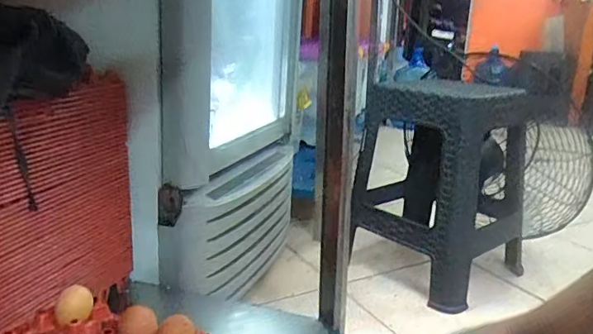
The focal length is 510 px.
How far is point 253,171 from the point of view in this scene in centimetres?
113.2

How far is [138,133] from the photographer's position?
1042mm

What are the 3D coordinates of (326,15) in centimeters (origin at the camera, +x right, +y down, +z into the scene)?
(8.7, -44.0, 146.6)

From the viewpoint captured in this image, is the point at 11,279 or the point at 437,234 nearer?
the point at 11,279

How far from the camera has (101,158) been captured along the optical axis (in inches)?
29.30

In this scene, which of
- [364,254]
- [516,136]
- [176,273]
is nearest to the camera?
[176,273]

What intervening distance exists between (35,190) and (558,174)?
1268 millimetres

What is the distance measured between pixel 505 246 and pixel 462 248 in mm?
249

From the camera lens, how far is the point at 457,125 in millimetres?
1069

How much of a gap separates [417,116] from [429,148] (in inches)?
16.33

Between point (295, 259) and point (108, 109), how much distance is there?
0.75m

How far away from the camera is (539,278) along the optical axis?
4.464 feet

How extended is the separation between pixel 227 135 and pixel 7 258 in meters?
0.75

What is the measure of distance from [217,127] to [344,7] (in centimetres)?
58.6

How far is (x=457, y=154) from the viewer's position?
1086 mm

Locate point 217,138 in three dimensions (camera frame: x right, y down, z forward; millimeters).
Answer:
(-209, -75, 1338)

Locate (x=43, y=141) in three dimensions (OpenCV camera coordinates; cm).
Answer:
(-32.1, -3.2, 64.0)

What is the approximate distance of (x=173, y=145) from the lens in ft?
3.86

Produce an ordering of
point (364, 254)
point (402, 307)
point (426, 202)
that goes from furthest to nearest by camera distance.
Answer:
point (426, 202)
point (364, 254)
point (402, 307)

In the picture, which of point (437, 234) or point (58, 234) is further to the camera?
point (437, 234)

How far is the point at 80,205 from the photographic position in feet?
2.37

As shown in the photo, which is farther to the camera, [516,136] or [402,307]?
[516,136]

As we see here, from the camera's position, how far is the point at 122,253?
832 millimetres
